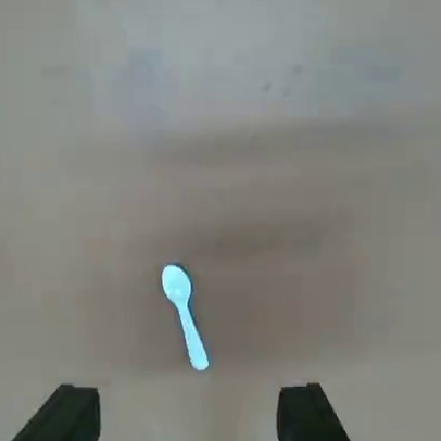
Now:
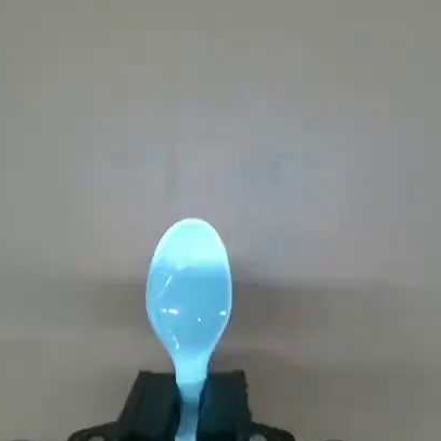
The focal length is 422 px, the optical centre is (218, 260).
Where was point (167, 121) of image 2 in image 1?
[70, 41]
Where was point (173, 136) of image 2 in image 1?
[76, 51]
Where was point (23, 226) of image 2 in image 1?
[5, 125]
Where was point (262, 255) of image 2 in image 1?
[147, 119]
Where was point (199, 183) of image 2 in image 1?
[99, 79]
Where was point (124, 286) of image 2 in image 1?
[73, 151]
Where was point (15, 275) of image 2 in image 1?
[11, 156]
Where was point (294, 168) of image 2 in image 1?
[155, 59]
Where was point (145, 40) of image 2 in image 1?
out of view
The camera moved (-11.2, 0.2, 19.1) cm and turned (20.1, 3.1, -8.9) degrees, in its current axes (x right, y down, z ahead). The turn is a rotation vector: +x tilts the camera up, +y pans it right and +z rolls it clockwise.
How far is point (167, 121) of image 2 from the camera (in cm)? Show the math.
Match in image 1: (70, 41)
Lens distortion: small
Corrected for the turn = (70, 41) rotated by (-20.1, -3.1, 8.9) degrees = (84, 184)
Disparity in x = 84 - 167 = -83 px
Pixels from centre = 84 - 218 = -134 px
Depth = (focal length × move right - pixels from centre × move ahead) / disparity = (422 × (-11.2) - (-134) × 19.1) / (-83) = (-4726.4 - (-2559.4)) / (-83) = -2167 / (-83) = 26.1 cm
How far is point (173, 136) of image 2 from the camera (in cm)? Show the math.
Match in image 1: (76, 51)
Lens distortion: small
Corrected for the turn = (76, 51) rotated by (-20.1, -3.1, 8.9) degrees = (87, 193)
Disparity in x = 87 - 173 = -86 px
Pixels from centre = 87 - 218 = -131 px
Depth = (focal length × move right - pixels from centre × move ahead) / disparity = (422 × (-11.2) - (-131) × 19.1) / (-86) = (-4726.4 - (-2502.1)) / (-86) = -2224.3 / (-86) = 25.9 cm
